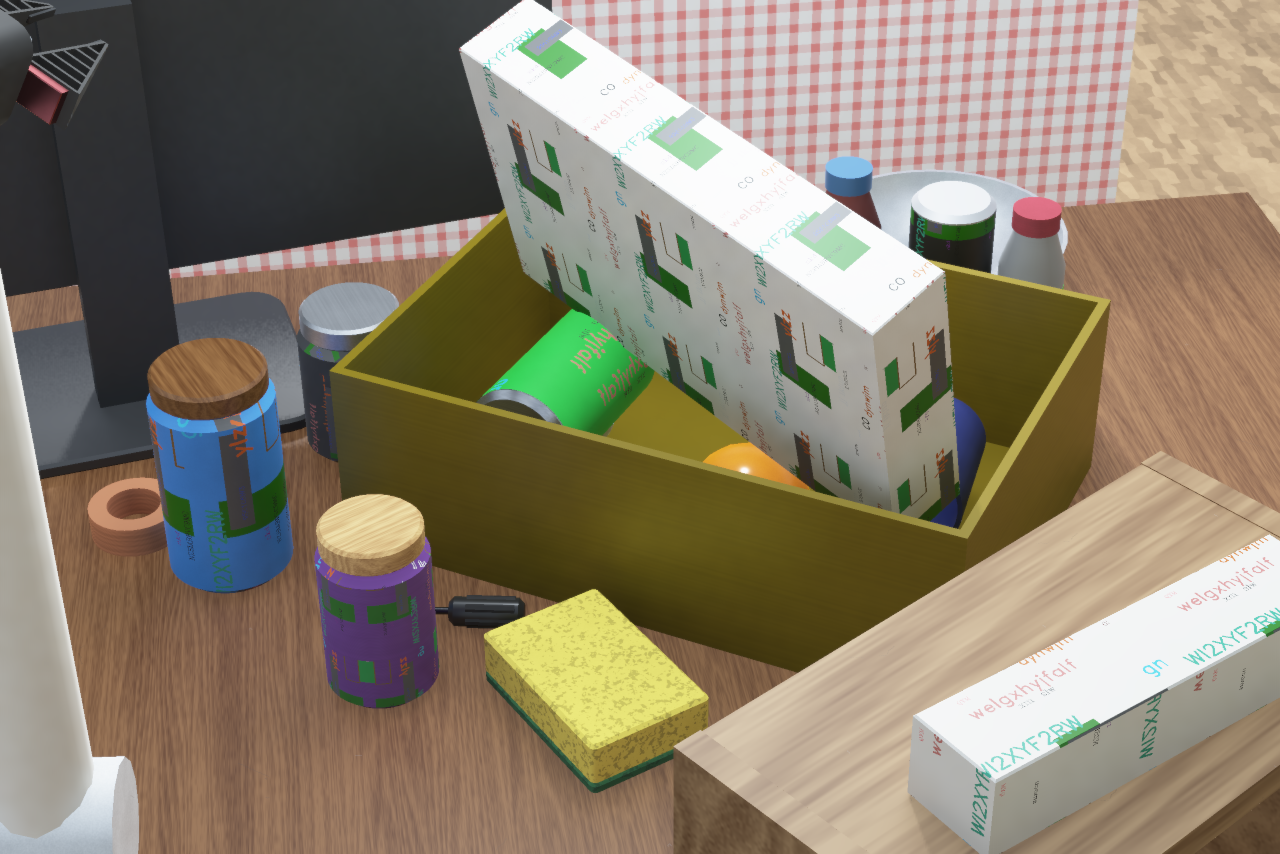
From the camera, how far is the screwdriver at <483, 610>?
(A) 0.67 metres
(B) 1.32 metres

B

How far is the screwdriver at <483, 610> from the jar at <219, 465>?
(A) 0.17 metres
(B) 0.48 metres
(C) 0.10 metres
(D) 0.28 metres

A

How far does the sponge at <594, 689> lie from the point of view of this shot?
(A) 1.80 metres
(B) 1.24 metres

B

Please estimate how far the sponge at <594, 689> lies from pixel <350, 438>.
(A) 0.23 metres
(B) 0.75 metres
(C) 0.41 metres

A

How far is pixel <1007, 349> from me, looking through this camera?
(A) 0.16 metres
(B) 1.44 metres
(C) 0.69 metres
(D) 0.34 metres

B

